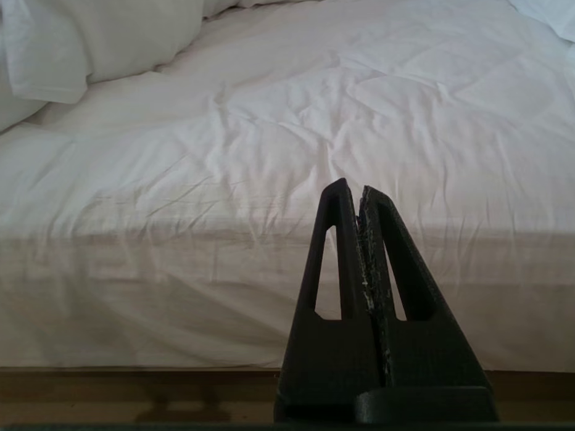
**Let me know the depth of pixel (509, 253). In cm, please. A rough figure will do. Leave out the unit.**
39

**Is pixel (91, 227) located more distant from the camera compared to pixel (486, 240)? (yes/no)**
Yes

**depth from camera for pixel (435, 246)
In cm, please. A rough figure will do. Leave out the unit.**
39

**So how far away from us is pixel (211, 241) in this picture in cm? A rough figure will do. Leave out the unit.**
43

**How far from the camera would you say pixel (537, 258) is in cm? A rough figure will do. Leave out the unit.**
38

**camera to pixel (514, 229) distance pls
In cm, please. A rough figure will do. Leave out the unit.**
38

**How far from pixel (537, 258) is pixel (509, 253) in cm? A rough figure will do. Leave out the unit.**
3

